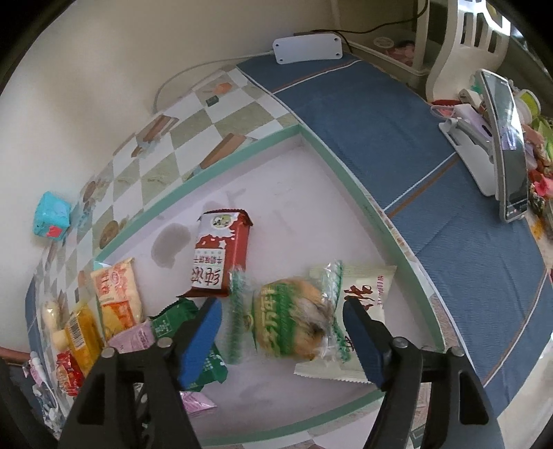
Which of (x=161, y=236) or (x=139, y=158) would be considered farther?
(x=139, y=158)

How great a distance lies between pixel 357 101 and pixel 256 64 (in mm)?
224

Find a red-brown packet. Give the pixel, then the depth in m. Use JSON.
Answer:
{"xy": [218, 259], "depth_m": 0.159}

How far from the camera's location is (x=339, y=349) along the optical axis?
0.130 m

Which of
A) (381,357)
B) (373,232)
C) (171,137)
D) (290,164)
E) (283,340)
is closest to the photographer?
(381,357)

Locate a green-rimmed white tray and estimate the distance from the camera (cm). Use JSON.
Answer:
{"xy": [331, 162], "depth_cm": 16.9}

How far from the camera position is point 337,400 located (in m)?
0.133

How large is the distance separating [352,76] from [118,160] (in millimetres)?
428

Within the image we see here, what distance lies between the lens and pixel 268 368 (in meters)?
0.152

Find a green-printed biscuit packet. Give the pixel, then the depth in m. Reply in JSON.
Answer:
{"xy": [287, 321], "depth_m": 0.130}

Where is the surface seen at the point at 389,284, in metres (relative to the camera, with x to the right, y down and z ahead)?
(0.079, 0.030, 0.137)

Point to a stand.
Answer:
(473, 156)

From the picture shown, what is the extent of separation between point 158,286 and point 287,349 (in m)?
0.150

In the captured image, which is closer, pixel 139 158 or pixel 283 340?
pixel 283 340

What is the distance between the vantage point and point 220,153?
0.745 feet

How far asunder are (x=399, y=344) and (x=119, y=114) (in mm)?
496

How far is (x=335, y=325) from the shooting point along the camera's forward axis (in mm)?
131

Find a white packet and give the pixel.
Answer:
(362, 297)

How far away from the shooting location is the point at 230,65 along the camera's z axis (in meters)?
0.293

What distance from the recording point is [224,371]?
0.145m

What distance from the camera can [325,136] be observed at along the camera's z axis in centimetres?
20.8

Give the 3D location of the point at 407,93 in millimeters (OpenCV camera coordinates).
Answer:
(186, -220, 210)
